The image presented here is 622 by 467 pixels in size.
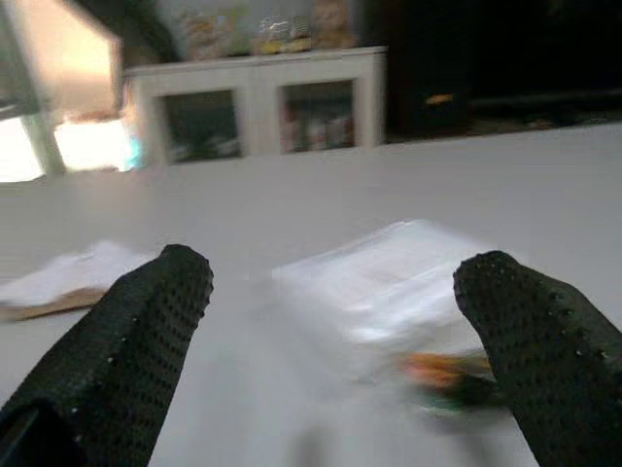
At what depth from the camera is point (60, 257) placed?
37.3 cm

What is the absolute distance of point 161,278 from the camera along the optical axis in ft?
0.256

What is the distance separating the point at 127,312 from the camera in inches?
2.68

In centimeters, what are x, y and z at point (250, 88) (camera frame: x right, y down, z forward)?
(-15.6, -36.9, 101.2)

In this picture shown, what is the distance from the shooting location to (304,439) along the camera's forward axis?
18.1cm

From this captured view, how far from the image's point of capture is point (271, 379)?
215 millimetres

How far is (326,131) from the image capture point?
114.1cm

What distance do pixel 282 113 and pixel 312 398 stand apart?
955 mm

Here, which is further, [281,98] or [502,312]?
[281,98]

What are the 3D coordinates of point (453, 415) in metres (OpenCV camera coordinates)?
(0.068, 0.088, 0.183)

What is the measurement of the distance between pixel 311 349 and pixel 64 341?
0.181 meters

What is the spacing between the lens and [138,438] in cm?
6.7

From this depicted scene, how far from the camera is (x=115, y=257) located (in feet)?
1.196

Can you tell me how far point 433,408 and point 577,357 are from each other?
0.141 m

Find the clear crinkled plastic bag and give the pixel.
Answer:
(388,283)

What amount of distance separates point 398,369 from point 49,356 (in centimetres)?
18.4

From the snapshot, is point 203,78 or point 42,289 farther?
point 203,78
